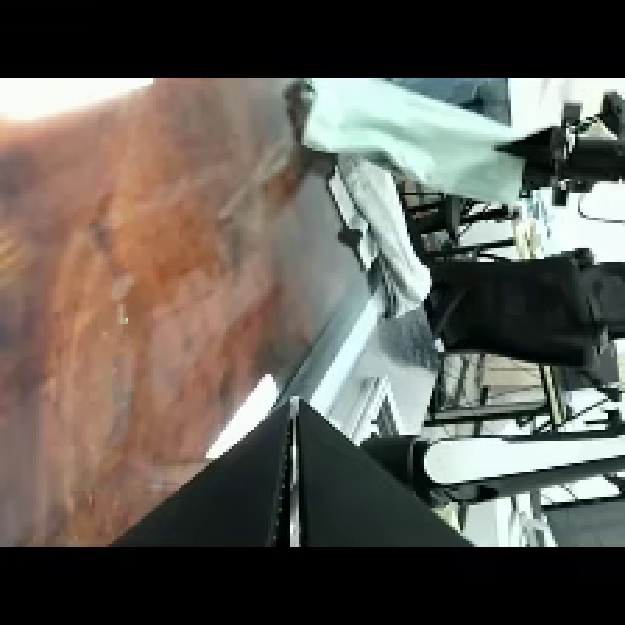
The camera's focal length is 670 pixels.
how far away is the spot at 528,352 from the camera in this shot
Measure in inches. -> approximately 84.6in
For this image, is the spot at 285,277 less than 10in away from the camera? -> no
Work out whether the spot at 76,291 or the spot at 425,283 is the more distant one. -> the spot at 425,283
I want to know how far the spot at 461,101 is from the spot at 285,277. Measure in inches. -> approximately 63.1in
depth from camera for the spot at 461,101
Measure in inches. -> approximately 84.5in
The spot at 386,232: more than 100in from the lens or not? -> no
Estimate how far from the lens the spot at 514,110 is. Measure in inches. -> approximately 83.5in
